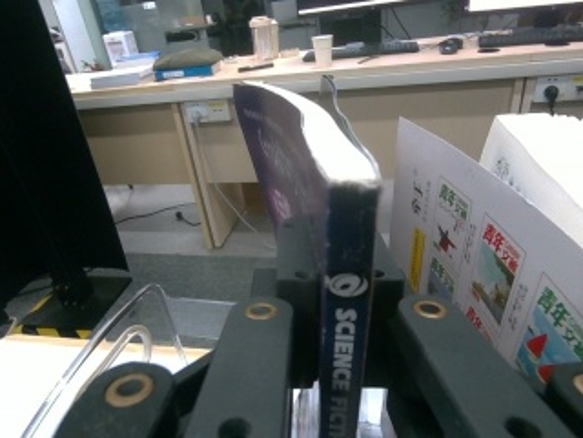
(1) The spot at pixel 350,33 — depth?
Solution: Approx. 1692 millimetres.
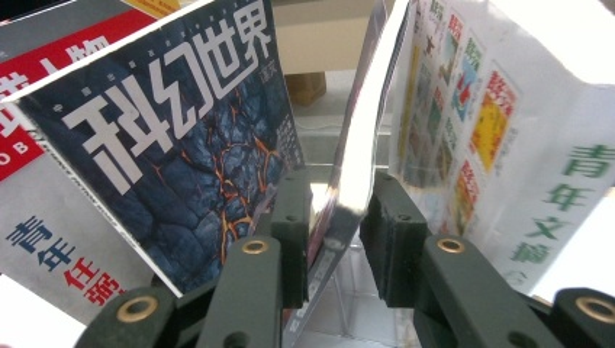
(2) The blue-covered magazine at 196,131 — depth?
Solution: Approx. 186 millimetres.
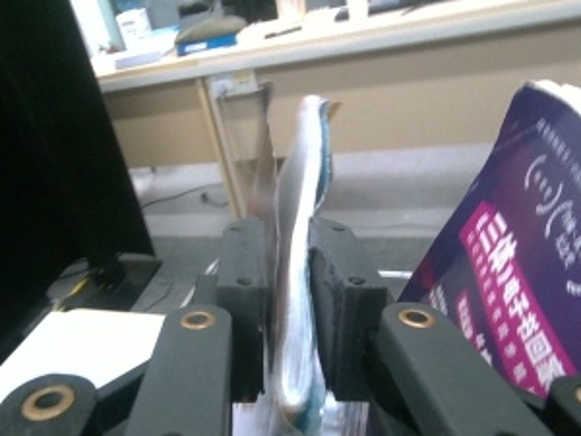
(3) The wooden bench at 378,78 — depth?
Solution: Approx. 1376 millimetres.
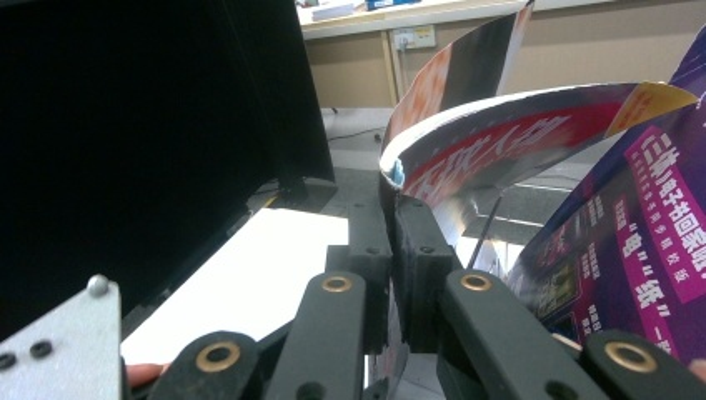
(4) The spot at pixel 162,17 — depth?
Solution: Approx. 1169 millimetres.
